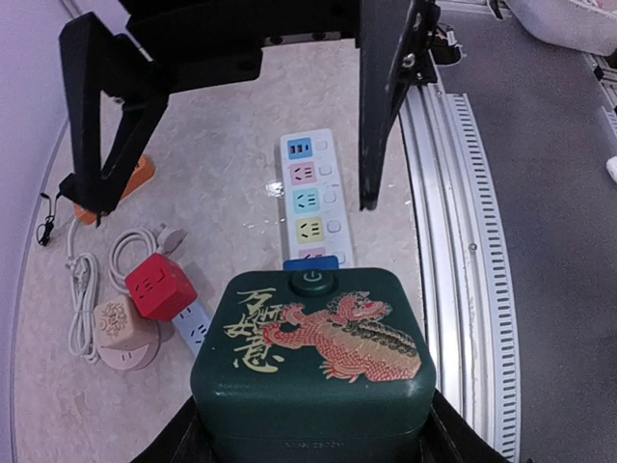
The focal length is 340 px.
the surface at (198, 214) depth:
19 inches
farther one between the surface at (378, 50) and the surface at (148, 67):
The surface at (148, 67)
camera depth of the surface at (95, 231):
20 inches
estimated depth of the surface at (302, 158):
19 inches
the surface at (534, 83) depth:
20 inches
